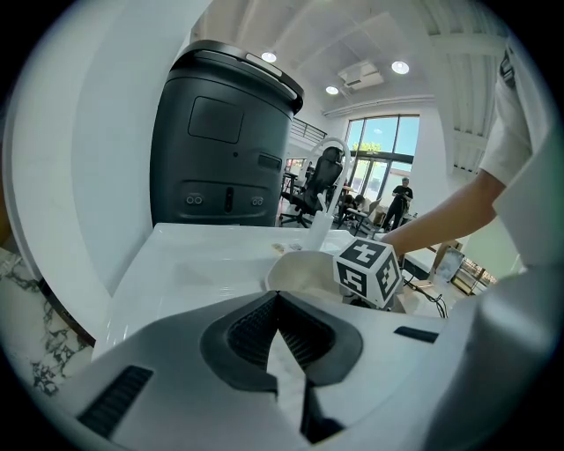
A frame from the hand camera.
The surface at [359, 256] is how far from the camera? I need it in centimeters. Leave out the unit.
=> 16.4
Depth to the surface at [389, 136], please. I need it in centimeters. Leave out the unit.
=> 347.3
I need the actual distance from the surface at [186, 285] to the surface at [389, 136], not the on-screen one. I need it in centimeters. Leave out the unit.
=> 634.0
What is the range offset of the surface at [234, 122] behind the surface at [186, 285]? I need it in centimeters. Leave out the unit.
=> 13.6
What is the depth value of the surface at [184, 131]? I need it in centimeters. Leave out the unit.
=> 27.4
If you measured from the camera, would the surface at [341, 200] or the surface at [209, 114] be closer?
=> surface at [209, 114]
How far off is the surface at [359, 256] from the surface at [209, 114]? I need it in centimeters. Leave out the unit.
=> 48.8
